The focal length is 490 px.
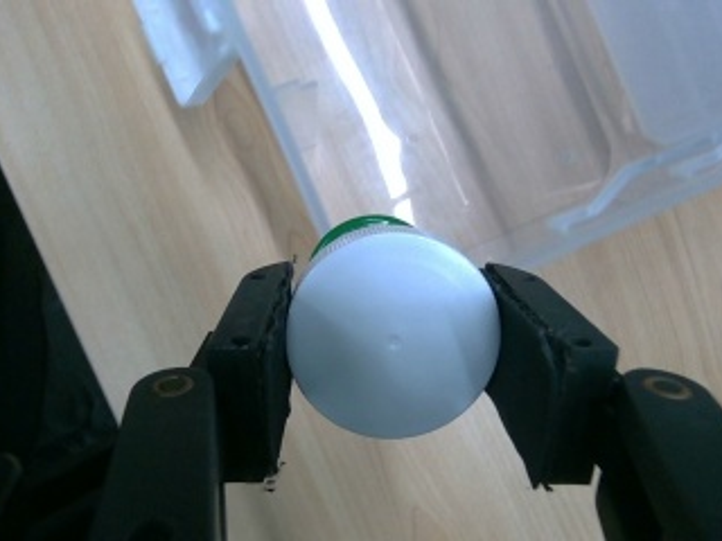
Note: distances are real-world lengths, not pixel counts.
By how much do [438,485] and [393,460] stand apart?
0.030 metres

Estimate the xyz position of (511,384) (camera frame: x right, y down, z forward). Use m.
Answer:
(0.026, 0.020, 0.086)

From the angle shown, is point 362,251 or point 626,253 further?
point 626,253

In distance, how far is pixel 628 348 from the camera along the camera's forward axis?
29.6cm

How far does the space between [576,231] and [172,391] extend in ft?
0.907

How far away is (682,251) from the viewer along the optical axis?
300 millimetres

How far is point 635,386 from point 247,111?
25.6 centimetres

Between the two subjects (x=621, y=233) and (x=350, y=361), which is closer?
(x=350, y=361)

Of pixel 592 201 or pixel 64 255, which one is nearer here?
pixel 64 255

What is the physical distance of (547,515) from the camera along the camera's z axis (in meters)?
0.292

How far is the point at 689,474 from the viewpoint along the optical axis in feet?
0.174

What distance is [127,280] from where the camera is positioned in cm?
27.2

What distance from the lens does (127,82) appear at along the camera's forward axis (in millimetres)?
271

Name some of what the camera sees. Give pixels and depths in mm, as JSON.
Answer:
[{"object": "small bottle", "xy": [391, 332], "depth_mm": 86}]

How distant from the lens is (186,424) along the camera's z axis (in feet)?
0.197

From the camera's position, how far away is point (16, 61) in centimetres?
26.6

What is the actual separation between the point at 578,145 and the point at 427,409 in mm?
256

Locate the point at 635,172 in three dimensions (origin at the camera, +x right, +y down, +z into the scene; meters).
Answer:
(0.163, -0.059, 0.297)
